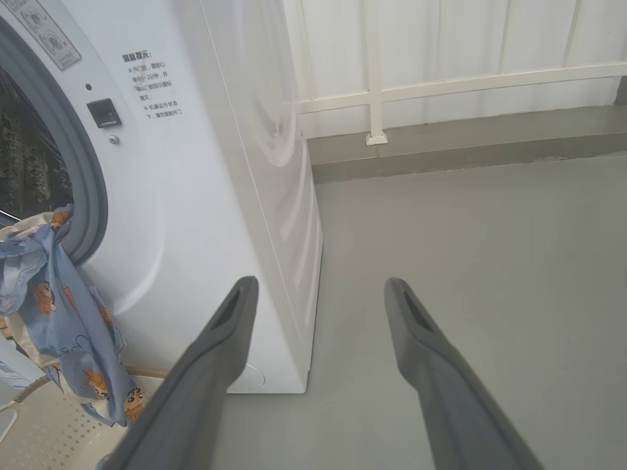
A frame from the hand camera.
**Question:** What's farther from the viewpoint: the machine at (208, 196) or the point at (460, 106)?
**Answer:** point at (460, 106)

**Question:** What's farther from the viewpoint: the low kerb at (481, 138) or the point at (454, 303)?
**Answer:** low kerb at (481, 138)

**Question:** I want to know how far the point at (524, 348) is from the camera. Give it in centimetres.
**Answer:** 51.2

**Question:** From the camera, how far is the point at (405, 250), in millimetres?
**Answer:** 775

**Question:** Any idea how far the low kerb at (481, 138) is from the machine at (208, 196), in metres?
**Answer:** 1.029

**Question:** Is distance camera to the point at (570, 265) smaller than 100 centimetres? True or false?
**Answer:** true

